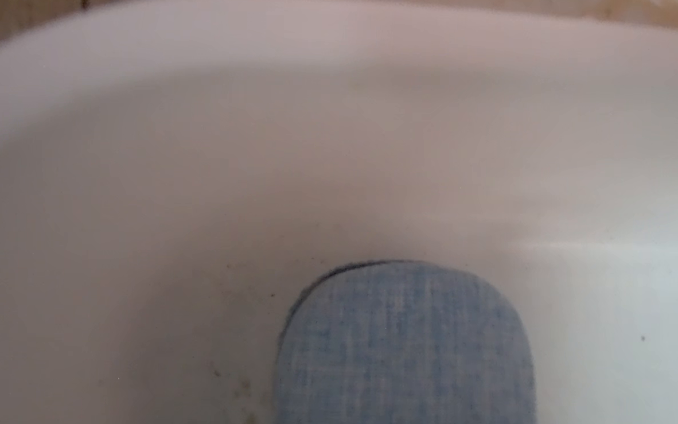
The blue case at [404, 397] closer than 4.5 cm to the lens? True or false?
False
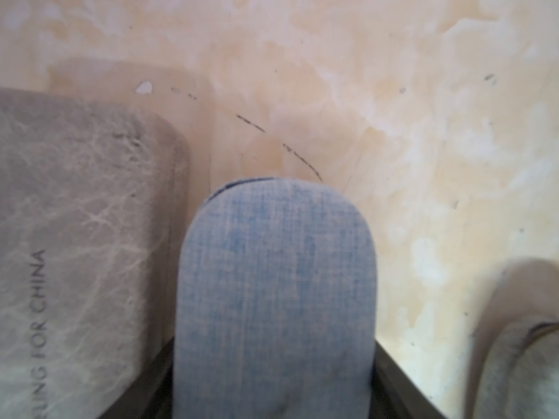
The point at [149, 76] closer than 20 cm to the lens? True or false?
True
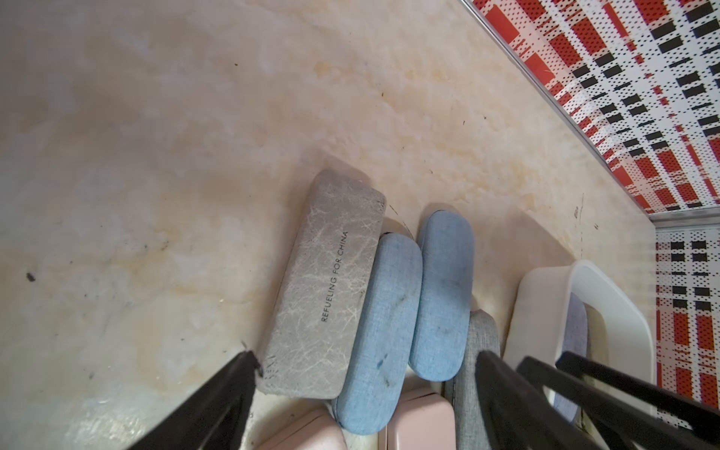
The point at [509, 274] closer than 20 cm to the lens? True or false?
False
